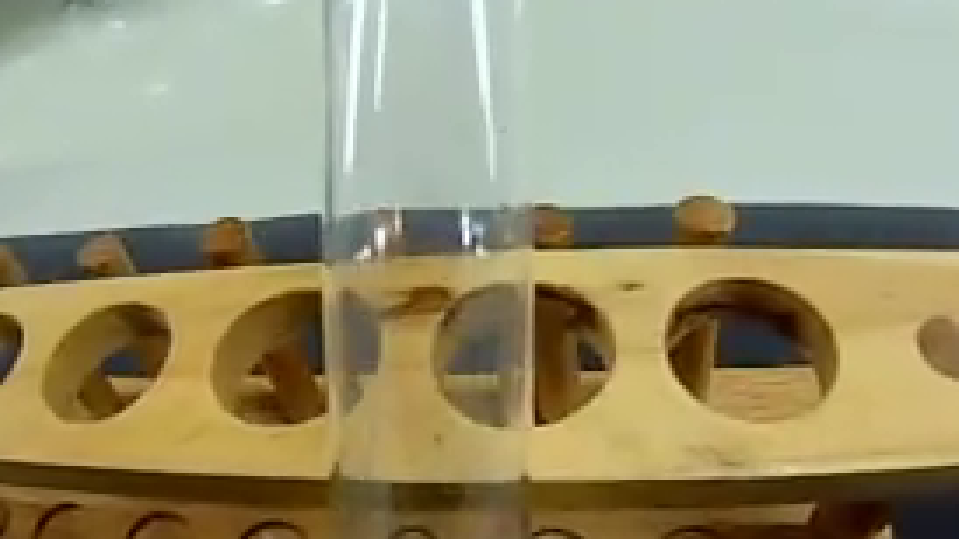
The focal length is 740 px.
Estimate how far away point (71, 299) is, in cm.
10.8
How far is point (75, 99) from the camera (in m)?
1.92
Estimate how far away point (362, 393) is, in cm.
8.6
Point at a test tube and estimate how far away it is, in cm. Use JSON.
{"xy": [428, 243], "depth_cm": 8.8}
